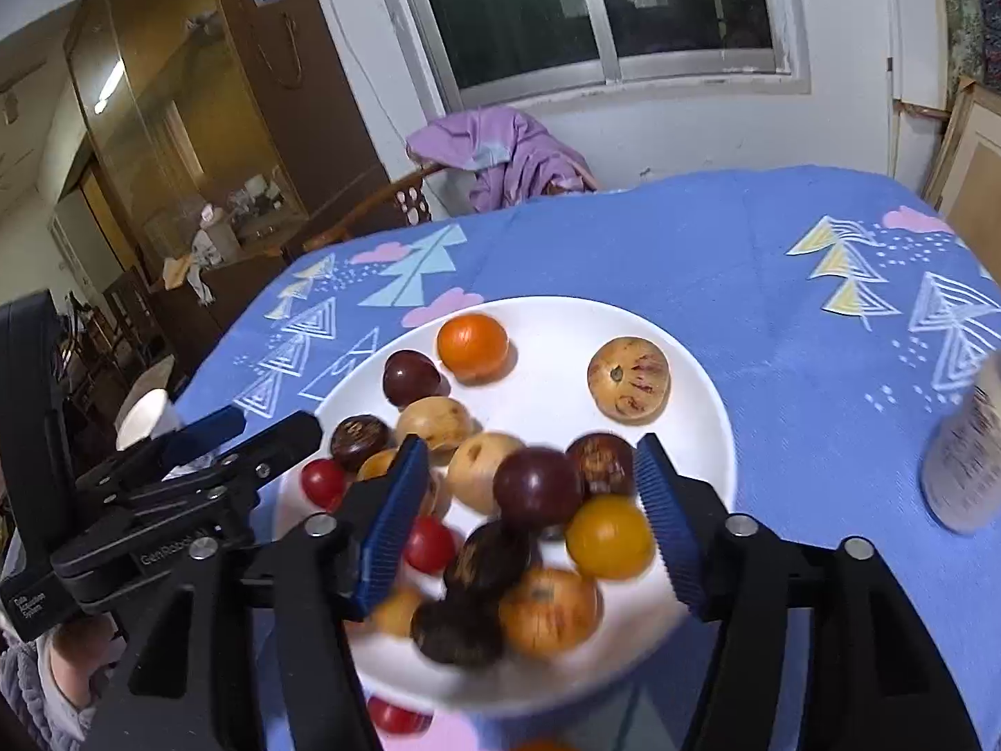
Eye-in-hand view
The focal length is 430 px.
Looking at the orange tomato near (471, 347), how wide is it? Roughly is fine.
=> Approx. 2 inches.
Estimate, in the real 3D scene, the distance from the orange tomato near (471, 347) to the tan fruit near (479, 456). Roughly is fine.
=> Approx. 3 inches.
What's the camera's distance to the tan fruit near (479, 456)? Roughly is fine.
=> Approx. 8 inches.
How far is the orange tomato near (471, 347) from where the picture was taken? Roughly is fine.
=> Approx. 11 inches.
